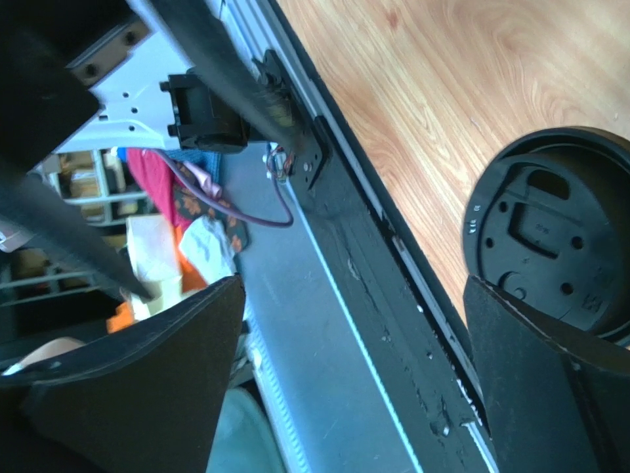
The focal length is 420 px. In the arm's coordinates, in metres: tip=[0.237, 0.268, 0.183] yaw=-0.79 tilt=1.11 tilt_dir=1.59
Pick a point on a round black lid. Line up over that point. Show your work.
Round black lid: pixel (577, 238)
Where the gripper would land: (476, 254)
Offset right in the image ~ 0.042 m
Offset up in the image ~ 0.016 m
Image right, in the arm's axes = (cos(yaw), sin(yaw)) = (cos(-0.79), sin(-0.79)) = (0.704, -0.710)
Image up, in the arm's axes = (-sin(yaw), cos(yaw)) = (0.710, 0.704)
Move = offset right * image right + offset up * image up = 0.042 * (0.704, -0.710) + 0.016 * (0.710, 0.704) = (0.041, -0.019) m
New position = tip + move = (0.237, 0.268) + (0.041, -0.019) = (0.278, 0.249) m
Length of the move = sqrt(0.041**2 + (-0.019)**2) = 0.045 m
Lined up before moving (within 0.02 m)? 0.045 >= 0.02, so no
